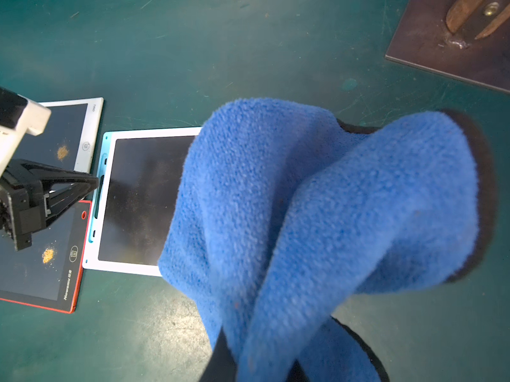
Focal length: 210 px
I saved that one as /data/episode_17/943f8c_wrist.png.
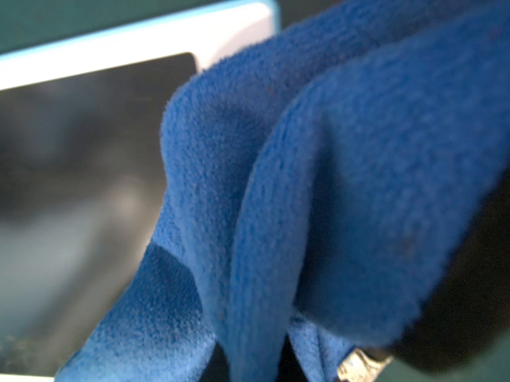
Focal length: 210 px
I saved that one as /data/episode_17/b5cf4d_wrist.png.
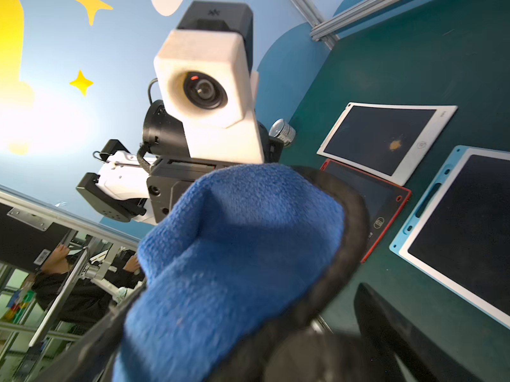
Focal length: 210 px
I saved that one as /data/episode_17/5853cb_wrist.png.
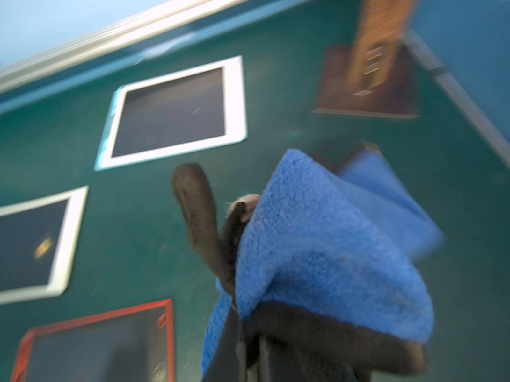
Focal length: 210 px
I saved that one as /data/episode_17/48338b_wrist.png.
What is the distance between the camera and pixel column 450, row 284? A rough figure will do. Approximately 10 inches.
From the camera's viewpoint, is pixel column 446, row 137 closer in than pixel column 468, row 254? No.
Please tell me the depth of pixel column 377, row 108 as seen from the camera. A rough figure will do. Approximately 13 inches.
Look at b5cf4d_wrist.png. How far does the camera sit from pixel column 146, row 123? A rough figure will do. Approximately 3 inches.
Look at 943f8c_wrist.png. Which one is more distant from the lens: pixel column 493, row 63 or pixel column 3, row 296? Pixel column 3, row 296.
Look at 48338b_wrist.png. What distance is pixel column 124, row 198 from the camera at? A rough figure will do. Approximately 14 inches.
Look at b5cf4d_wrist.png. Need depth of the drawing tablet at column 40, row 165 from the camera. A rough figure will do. Approximately 4 inches.
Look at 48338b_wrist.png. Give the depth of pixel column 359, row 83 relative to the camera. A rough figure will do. Approximately 13 inches.
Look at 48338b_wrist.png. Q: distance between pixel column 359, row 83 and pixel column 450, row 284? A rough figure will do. Approximately 11 inches.
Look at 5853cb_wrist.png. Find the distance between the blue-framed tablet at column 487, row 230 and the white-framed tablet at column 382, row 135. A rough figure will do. Approximately 10 inches.
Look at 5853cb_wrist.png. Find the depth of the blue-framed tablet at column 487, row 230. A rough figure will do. Approximately 11 inches.
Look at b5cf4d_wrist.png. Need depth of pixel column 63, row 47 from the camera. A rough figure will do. Approximately 3 inches.
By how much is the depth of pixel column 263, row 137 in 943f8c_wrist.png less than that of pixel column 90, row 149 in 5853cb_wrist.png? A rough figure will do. 23 inches.
